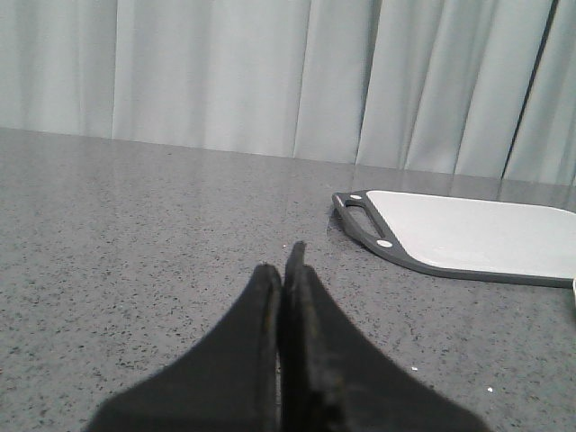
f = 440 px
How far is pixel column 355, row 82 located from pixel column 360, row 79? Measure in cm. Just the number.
1.0
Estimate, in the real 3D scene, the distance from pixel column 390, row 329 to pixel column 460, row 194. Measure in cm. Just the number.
43.2
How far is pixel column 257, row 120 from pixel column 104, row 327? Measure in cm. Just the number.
54.4
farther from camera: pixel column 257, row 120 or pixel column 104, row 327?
pixel column 257, row 120
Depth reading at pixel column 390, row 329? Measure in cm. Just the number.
30.7
